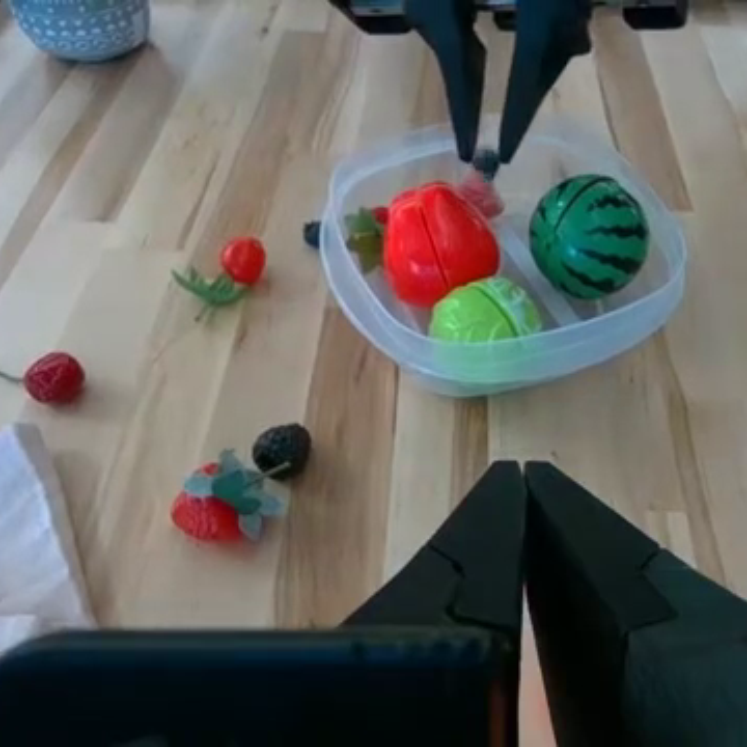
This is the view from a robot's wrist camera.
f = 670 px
(1) With x increasing rightward in the image, would sorting the list [the blackberry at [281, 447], the striped melon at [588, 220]] by descending x leave it unchanged?
1) no
2) yes
Solution: 1
(2) Which way should the striped melon slide to reach the nearer side edge of the photo, right or left?
1) right
2) left
Solution: 1
(3) If the screen darkens row by row starting at the bottom, which of the striped melon or the blackberry goes dark first?
1) the striped melon
2) the blackberry
Solution: 2
(4) If pixels are streamed from the bottom row upward, does the blackberry arrive after the striped melon?
1) no
2) yes
Solution: 1
